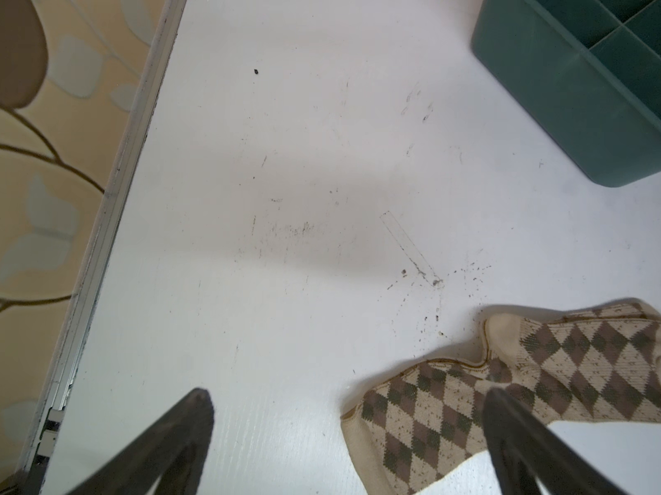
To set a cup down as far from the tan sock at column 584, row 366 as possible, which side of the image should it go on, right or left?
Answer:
Left
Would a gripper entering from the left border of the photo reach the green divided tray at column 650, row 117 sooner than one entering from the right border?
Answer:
No
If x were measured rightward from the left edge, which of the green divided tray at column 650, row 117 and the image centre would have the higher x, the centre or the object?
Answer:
The object
